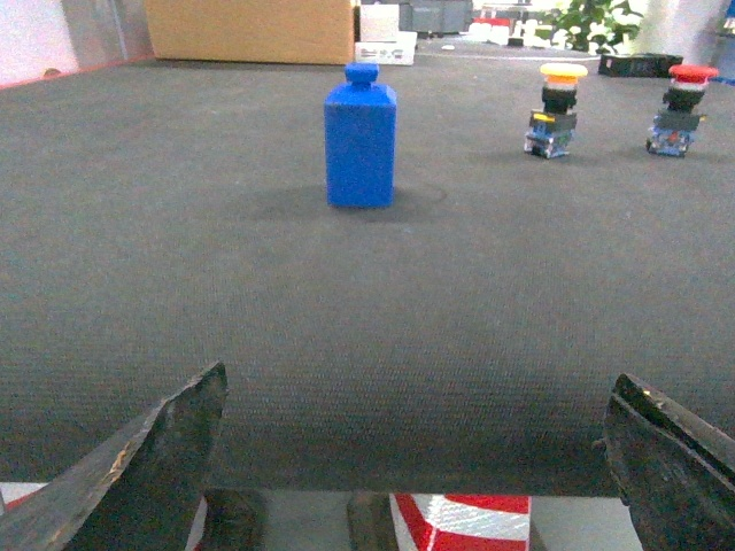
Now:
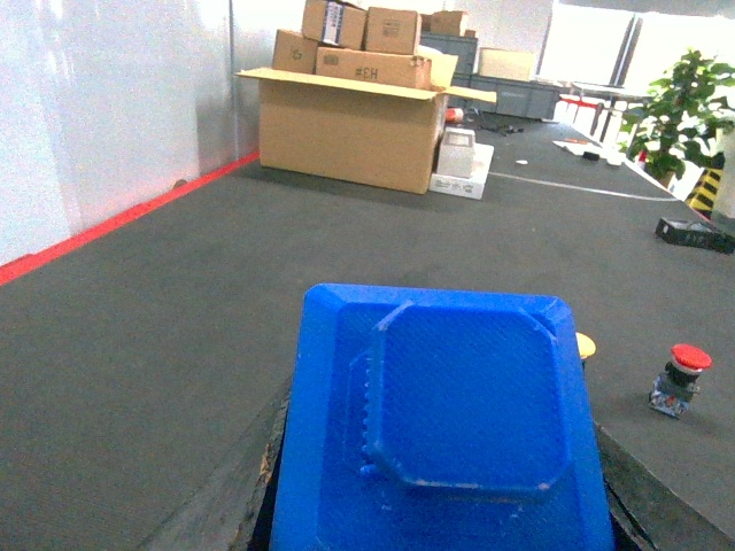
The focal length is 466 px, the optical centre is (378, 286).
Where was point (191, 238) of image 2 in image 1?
[67, 99]
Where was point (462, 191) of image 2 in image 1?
[391, 57]
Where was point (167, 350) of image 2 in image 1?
[32, 164]
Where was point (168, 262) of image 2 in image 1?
[35, 113]
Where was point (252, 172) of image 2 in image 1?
[144, 63]
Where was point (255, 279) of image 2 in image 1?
[155, 117]
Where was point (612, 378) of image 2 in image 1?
[601, 139]
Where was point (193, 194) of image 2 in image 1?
[69, 76]
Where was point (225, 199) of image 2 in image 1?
[112, 77]
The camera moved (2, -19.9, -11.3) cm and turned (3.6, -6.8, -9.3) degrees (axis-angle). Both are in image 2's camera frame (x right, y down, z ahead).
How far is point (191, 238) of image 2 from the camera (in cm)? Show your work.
In image 1: (67, 99)
Lens distortion: small
Corrected for the turn = (67, 99) rotated by (-3.6, 6.8, 9.3) degrees = (176, 104)
Disparity in y = 104 - 238 = -134 px
Pixels from centre = 104 - 286 = -182 px
Depth = (focal length * move down - pixels from centre * move ahead) / disparity = (466 * (-19.9) - (-182) * (-11.3)) / (-134) = (-9273.4 - 2056.6) / (-134) = -11330 / (-134) = 84.6 cm
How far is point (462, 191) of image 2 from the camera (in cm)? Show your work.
In image 1: (391, 57)
Lens distortion: small
Corrected for the turn = (391, 57) rotated by (-3.6, 6.8, 9.3) degrees = (480, 99)
Disparity in y = 99 - 191 = -92 px
Pixels from centre = 99 - 286 = -187 px
Depth = (focal length * move down - pixels from centre * move ahead) / disparity = (466 * (-19.9) - (-187) * (-11.3)) / (-92) = (-9273.4 - 2113.1) / (-92) = -11386.5 / (-92) = 123.8 cm
